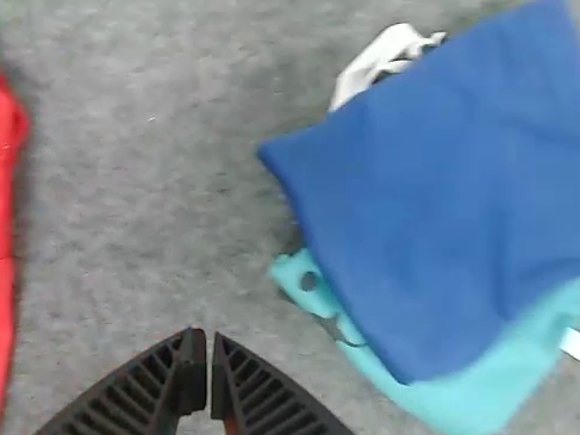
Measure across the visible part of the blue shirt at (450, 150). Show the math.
True size: about 12.7 cm
Edge pixels: (406, 70), (534, 300)
Size in pixels = sqrt((534 - 406)^2 + (300 - 70)^2) = 263 px
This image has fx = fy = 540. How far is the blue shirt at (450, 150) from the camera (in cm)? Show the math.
Distance = focal length * true size / size in pixels = 540 * 12.7 / 263 = 26.1 cm
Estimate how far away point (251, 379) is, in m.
0.114
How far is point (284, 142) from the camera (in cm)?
26.6
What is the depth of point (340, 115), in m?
0.269
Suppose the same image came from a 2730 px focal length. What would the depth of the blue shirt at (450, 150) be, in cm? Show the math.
Distance = focal length * true size / size in pixels = 2730 * 12.7 / 263 = 131.8 cm
